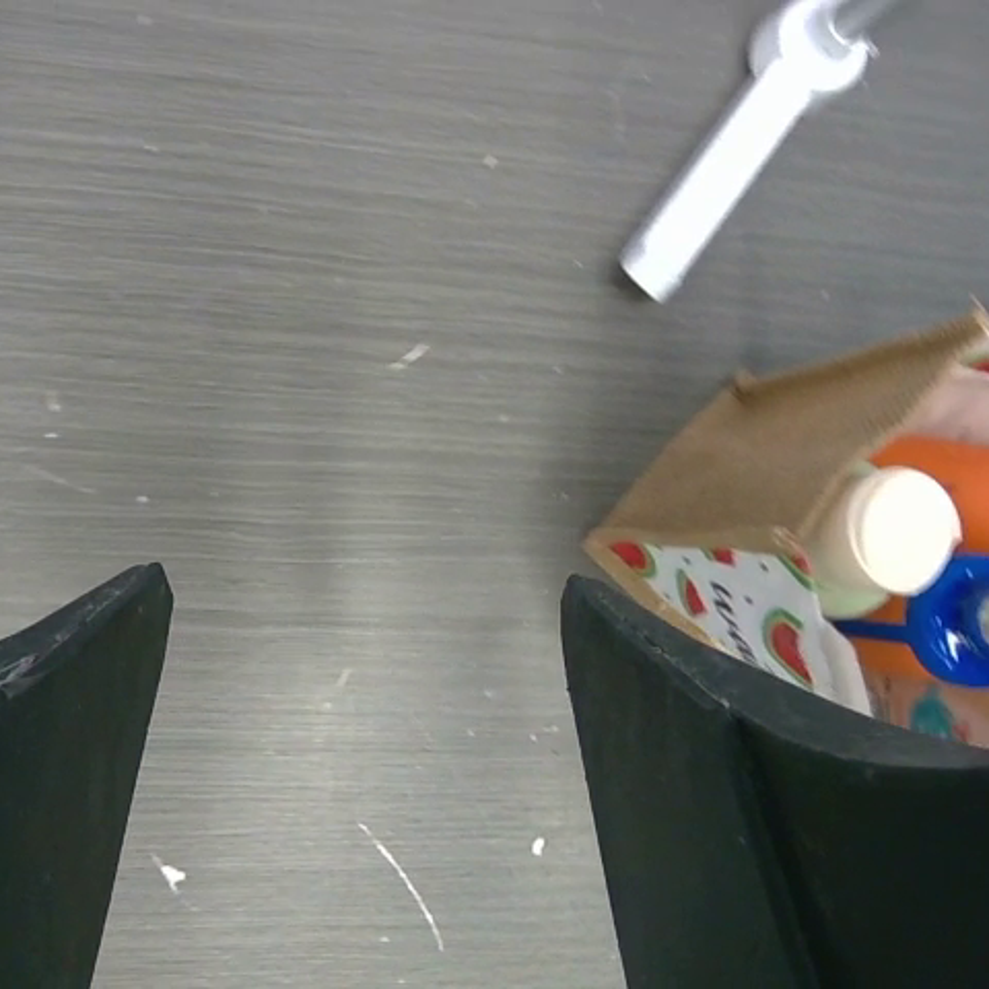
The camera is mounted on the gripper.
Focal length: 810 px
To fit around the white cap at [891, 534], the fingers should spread 1.9 inches.
